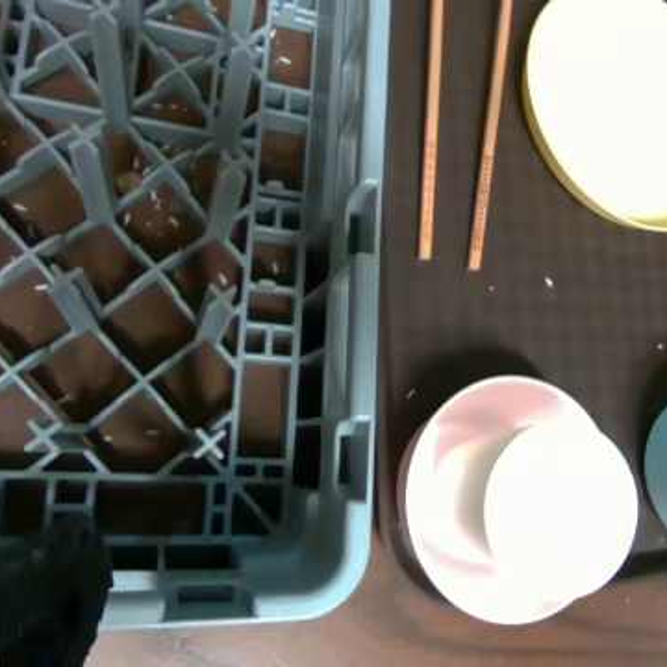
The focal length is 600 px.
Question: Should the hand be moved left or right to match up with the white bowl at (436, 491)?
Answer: right

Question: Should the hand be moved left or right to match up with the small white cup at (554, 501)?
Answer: right

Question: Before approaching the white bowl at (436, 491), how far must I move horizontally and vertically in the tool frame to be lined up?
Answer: right 2.5 cm and down 11.7 cm

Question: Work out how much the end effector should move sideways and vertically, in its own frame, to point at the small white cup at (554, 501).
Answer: right 7.4 cm and down 10.5 cm

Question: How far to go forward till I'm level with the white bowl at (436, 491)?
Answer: 14.8 cm

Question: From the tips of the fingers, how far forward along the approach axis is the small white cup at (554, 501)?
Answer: 12.9 cm

